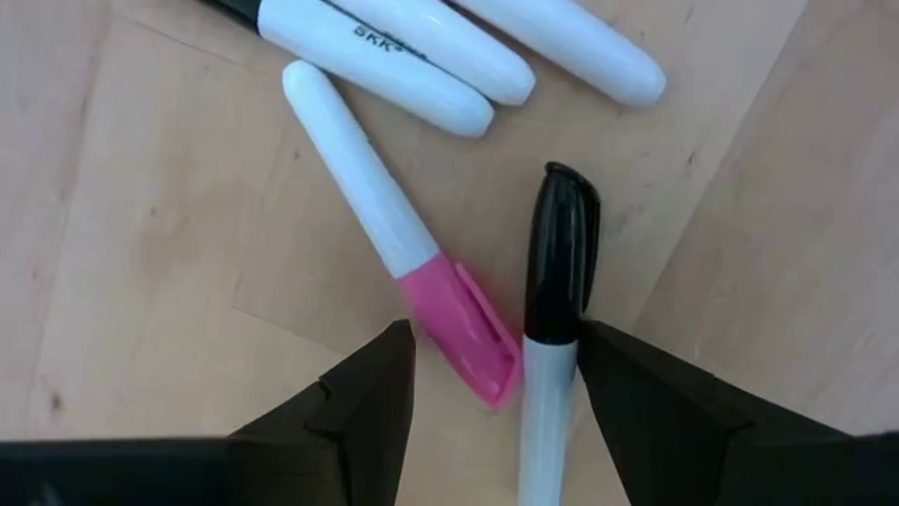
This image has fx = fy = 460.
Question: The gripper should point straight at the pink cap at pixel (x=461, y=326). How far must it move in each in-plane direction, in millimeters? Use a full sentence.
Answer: The planar move that aligns the end effector with the pink cap at pixel (x=461, y=326) is 8 millimetres to the left and 6 millimetres up.

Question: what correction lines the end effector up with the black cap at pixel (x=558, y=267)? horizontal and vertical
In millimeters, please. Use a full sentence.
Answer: For the TCP to aim directly at the black cap at pixel (x=558, y=267), the required in-plane correction is 12 millimetres to the right and 21 millimetres up.

